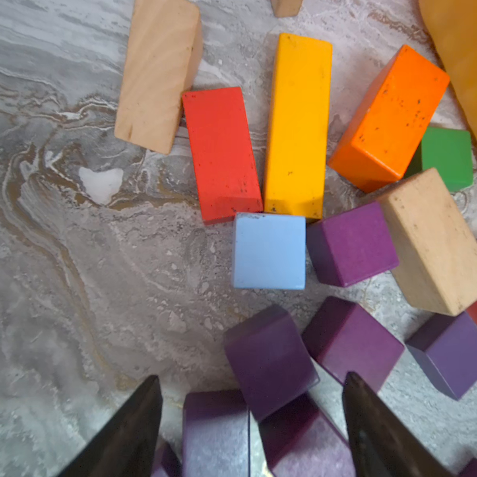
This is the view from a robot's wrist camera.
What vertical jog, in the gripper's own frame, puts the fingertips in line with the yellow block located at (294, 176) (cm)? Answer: up: 5.2 cm
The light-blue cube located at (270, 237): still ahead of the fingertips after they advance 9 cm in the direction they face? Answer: nope
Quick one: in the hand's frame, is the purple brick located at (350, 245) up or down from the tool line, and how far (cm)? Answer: up: 3.1 cm
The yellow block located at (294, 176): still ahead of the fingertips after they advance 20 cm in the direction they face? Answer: nope
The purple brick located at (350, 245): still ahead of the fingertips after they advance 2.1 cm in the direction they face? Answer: yep
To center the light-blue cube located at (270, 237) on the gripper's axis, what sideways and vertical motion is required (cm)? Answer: right: 0.7 cm / up: 3.6 cm
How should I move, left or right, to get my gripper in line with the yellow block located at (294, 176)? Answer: right
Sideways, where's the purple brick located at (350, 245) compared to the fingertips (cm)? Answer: right: 4.2 cm
